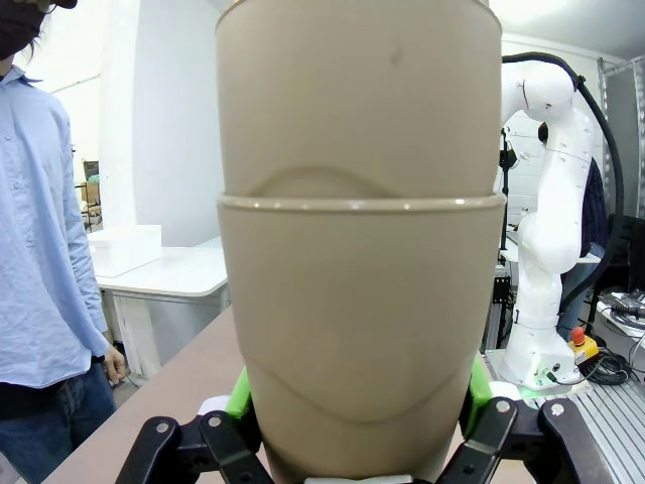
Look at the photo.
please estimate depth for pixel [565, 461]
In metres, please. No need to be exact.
0.07
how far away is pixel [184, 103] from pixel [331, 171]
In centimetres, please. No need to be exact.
259
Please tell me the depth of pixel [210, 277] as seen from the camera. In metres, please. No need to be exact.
1.23
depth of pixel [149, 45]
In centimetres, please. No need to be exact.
174
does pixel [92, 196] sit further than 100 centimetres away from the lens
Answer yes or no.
Yes
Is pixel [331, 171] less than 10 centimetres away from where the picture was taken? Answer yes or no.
Yes
